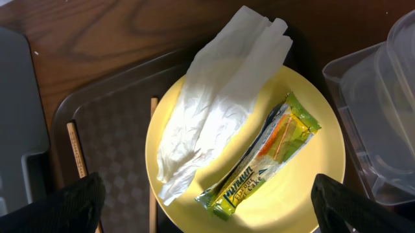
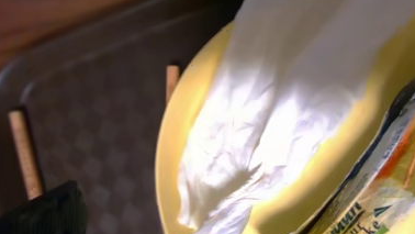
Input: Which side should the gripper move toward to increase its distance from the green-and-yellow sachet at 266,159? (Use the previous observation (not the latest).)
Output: left
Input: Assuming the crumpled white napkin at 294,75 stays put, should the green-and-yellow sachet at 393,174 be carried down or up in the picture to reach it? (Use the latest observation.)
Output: up
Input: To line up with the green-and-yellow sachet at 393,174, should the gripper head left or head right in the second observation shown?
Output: right
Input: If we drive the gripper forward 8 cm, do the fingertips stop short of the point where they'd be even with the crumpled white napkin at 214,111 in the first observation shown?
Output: yes
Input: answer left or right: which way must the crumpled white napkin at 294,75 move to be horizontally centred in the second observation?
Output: left
